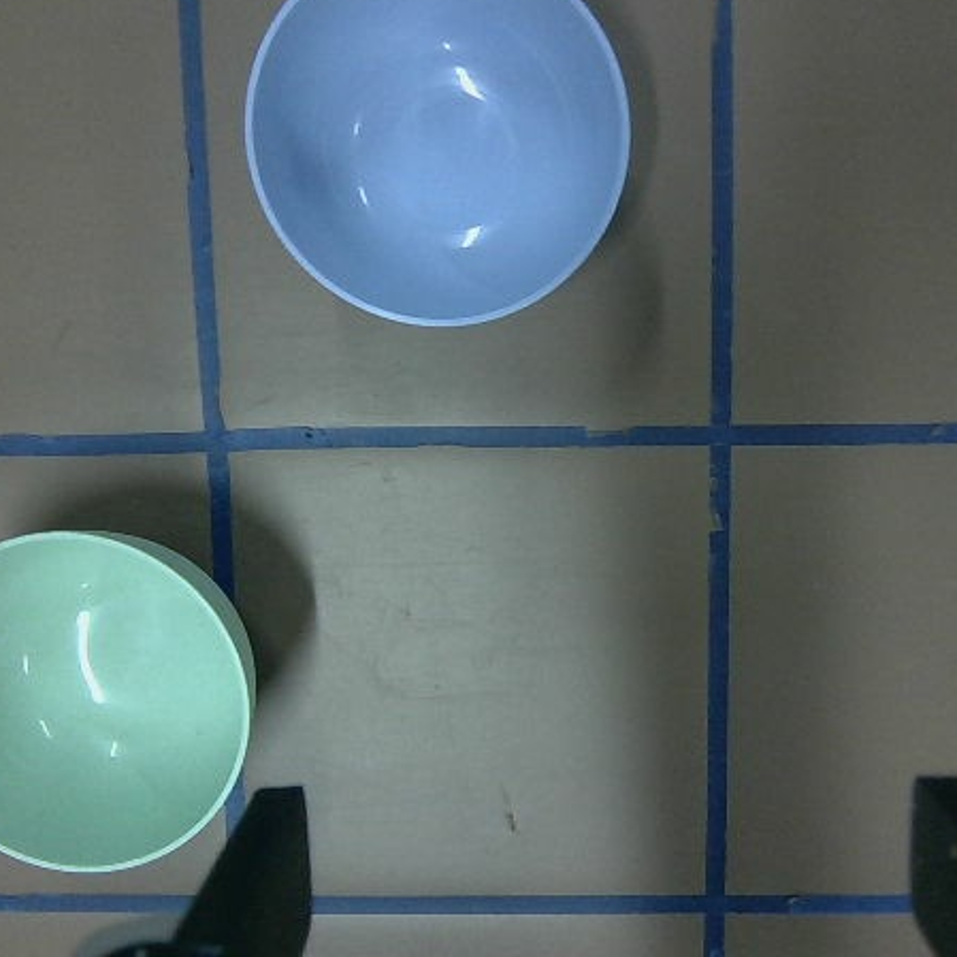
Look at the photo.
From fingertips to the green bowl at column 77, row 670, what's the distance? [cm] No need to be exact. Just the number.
39
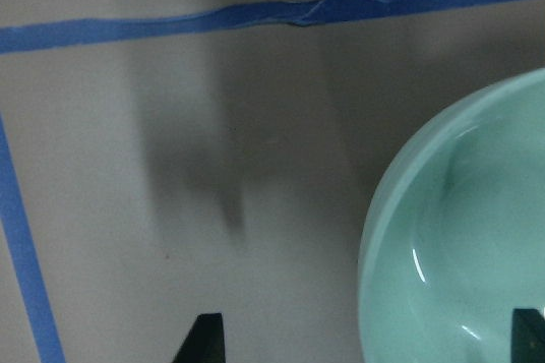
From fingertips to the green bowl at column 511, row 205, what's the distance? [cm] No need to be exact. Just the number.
9
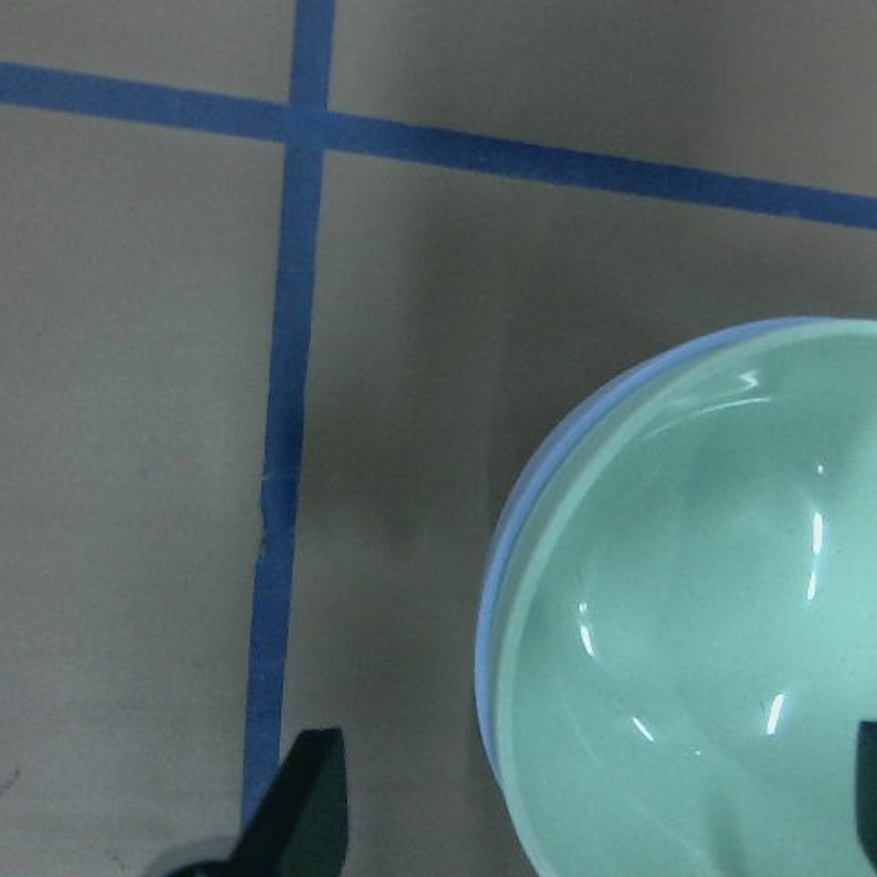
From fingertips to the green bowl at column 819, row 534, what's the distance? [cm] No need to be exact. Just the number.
13
